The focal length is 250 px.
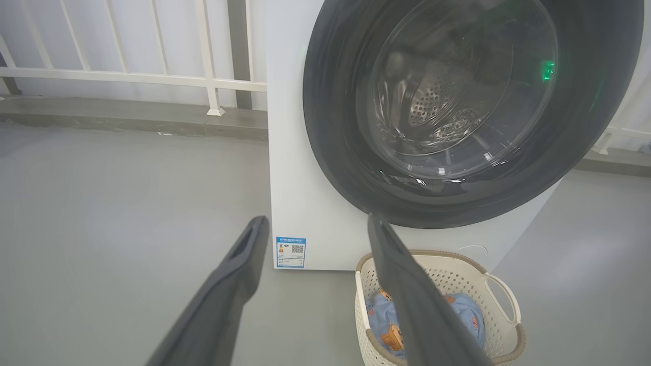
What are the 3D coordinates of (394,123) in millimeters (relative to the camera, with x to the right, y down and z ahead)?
(123, -97, 444)

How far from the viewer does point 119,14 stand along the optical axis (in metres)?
0.877

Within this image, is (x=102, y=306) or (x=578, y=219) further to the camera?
(x=578, y=219)

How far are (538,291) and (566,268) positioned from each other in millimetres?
176

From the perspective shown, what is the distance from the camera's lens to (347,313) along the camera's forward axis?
538 mm

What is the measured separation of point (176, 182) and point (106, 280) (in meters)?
0.374

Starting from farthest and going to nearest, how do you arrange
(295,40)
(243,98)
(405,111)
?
1. (243,98)
2. (405,111)
3. (295,40)

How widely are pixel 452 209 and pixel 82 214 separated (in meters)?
0.938

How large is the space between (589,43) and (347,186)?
39.0 cm

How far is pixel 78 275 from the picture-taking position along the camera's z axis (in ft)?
1.752

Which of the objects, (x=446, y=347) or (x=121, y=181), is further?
(x=121, y=181)

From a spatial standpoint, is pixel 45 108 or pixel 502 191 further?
pixel 45 108

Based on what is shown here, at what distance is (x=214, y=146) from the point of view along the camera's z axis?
1073 mm

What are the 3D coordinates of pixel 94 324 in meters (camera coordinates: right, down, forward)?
(-0.440, 0.278, 0.458)

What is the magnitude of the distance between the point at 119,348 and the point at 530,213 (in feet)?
2.791

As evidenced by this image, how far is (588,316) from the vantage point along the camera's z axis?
582mm

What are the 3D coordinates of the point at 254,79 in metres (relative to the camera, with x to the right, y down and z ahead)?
(-0.296, -0.413, 1.043)

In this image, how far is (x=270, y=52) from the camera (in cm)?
33.5

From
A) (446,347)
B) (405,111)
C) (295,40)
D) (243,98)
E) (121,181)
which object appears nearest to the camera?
(446,347)

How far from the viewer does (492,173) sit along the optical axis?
1.436 ft

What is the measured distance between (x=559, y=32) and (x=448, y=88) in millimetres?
153

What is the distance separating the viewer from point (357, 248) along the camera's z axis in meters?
0.555

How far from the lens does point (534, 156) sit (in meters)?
0.411
